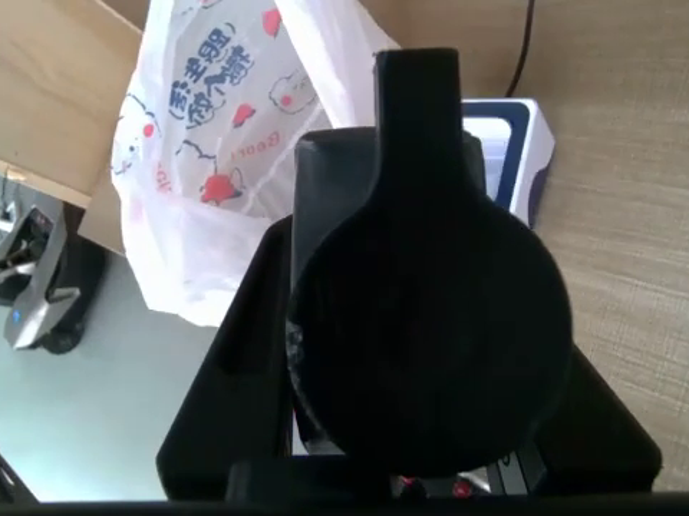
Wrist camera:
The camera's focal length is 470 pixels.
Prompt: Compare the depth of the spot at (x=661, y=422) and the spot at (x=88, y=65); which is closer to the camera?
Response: It looks like the spot at (x=661, y=422) is nearer.

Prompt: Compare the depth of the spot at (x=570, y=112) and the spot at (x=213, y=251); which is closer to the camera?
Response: It looks like the spot at (x=570, y=112) is nearer.

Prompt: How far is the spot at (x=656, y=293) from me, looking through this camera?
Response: I'd say 31.8 cm.

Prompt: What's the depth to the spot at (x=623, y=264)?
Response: Roughly 33.3 cm from the viewpoint.

